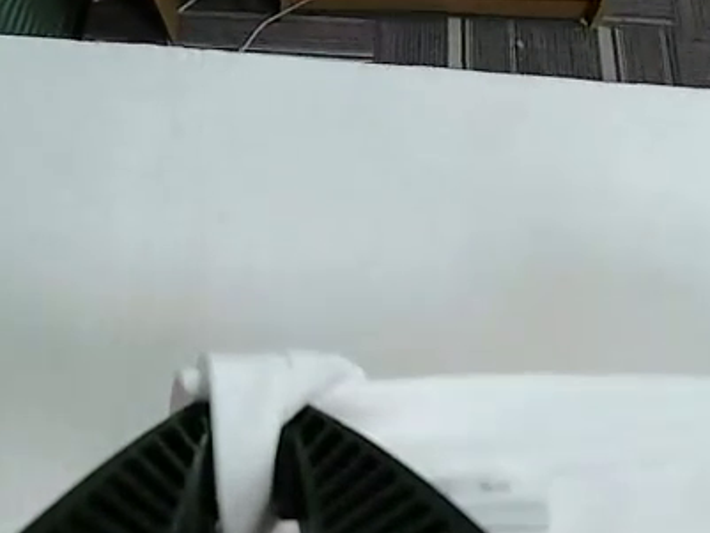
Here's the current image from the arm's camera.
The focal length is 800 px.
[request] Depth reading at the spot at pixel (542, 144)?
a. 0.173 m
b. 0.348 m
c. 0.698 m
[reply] b. 0.348 m
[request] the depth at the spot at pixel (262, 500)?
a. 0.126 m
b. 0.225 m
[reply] a. 0.126 m
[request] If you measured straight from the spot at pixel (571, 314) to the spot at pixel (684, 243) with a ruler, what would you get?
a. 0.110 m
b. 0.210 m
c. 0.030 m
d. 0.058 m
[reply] d. 0.058 m
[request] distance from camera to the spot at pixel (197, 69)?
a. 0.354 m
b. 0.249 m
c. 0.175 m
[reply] a. 0.354 m
